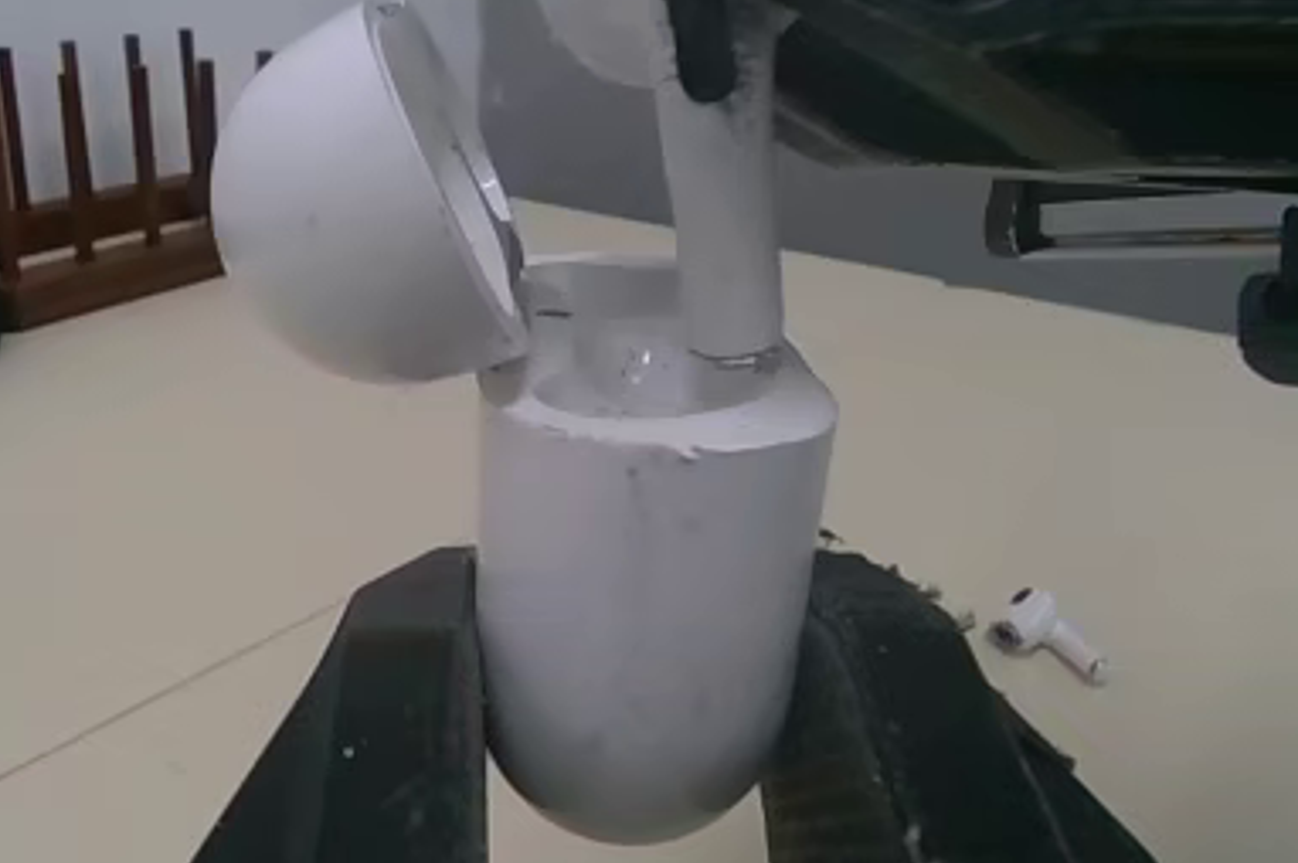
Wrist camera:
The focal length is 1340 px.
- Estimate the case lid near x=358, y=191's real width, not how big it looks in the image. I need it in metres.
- That'd be about 0.016 m.
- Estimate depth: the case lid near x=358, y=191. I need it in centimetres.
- I'd say 6.9 cm.
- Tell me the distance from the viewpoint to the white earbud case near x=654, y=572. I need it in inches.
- I'd say 2.9 in.
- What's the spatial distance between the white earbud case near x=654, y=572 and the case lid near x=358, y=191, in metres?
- It comes to 0.026 m.
